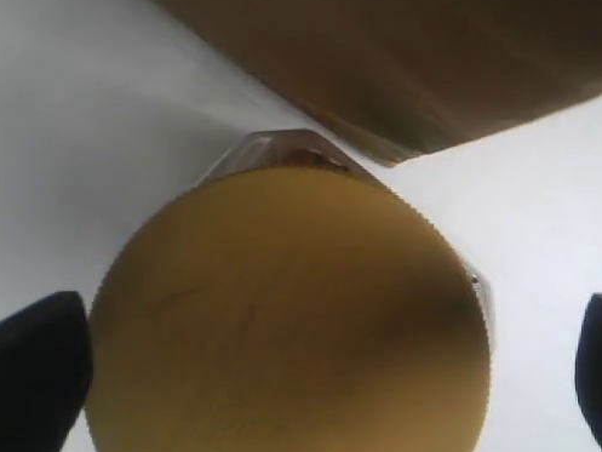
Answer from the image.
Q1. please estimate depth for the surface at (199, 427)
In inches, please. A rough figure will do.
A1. 5 in

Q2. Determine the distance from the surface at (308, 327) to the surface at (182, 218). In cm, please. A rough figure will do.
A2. 4 cm

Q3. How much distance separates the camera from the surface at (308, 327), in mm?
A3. 130 mm

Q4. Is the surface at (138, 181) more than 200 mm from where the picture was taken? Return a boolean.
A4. true

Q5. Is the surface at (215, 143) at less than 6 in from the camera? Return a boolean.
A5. false

